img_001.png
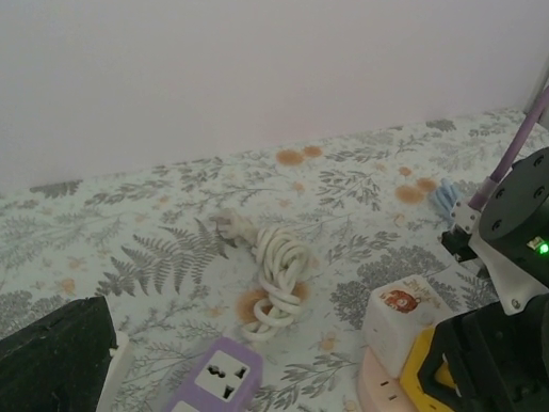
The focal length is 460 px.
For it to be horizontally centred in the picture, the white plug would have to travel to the left.
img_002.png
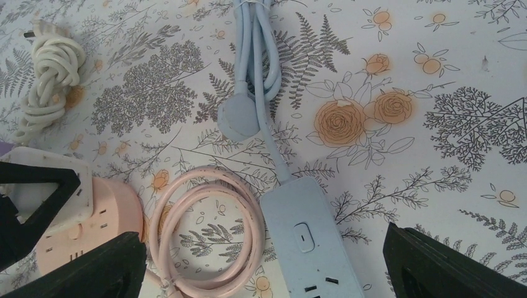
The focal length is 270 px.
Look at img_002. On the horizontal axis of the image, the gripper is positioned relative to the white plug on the right.
